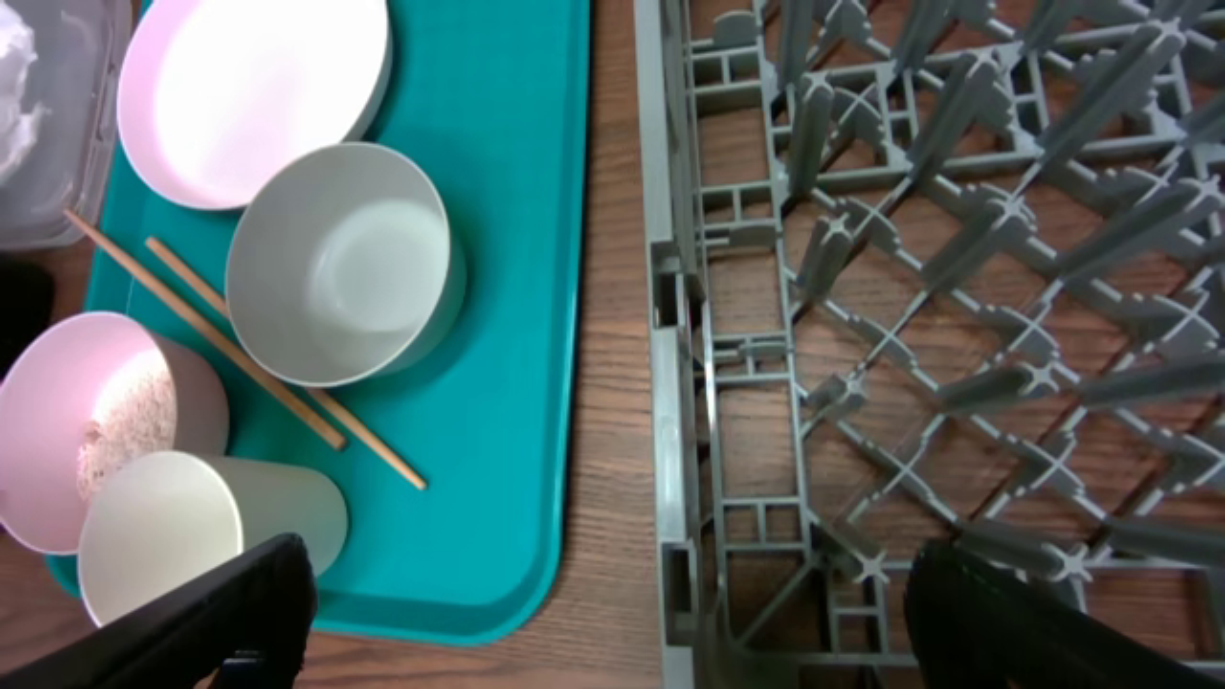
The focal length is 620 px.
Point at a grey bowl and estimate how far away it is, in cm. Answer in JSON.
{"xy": [345, 259], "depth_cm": 33.8}
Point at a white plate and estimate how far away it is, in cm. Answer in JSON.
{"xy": [251, 87], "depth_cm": 38.1}
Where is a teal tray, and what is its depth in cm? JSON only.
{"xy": [517, 383], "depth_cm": 31.0}
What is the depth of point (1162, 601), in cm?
23.9
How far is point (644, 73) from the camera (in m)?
0.218
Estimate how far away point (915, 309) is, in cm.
27.0
